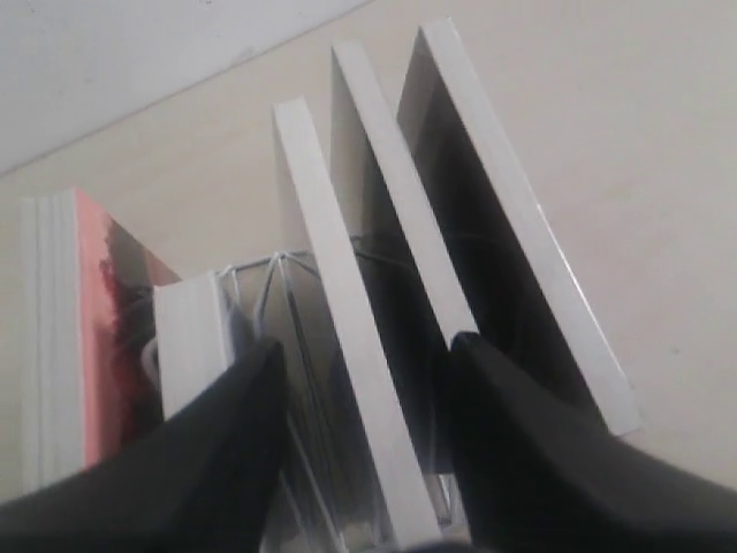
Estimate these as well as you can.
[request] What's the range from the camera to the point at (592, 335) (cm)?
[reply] 16.1 cm
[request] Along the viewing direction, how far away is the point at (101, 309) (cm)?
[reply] 17.8 cm
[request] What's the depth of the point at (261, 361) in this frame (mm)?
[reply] 101 mm
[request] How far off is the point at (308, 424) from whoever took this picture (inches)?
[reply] 13.8 in
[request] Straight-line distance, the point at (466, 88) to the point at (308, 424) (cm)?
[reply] 23.8 cm
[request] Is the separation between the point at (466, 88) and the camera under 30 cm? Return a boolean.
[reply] true
